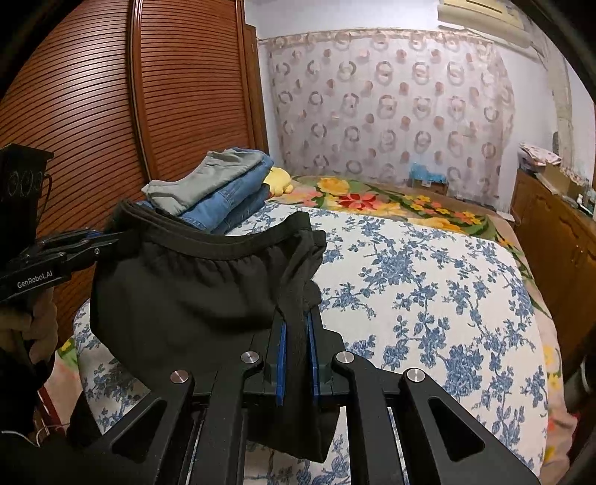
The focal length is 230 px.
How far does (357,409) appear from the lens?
0.05m

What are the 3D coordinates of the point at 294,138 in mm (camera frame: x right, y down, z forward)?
(-20, -1119, 2034)

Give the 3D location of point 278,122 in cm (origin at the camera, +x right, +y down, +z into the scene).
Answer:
(-17.1, -129.6, 200.0)

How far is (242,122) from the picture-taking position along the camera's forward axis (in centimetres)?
112.0

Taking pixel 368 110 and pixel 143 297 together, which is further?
pixel 368 110

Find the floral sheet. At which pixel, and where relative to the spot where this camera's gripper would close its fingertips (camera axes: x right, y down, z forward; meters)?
(428, 291), offset (0.161, 0.009, 0.116)

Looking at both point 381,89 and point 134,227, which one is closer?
point 134,227

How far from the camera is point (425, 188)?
1494mm

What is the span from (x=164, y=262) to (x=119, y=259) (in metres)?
0.04

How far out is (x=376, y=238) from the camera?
1.149ft

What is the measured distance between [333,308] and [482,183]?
2.01 metres

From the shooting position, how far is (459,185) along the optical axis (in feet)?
4.99

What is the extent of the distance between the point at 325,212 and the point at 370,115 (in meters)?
1.70

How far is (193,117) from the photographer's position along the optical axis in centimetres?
82.7

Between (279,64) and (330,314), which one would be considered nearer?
(330,314)

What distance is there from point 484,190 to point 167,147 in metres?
2.21

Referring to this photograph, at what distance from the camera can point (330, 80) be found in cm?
155.9

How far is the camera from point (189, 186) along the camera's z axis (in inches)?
14.27
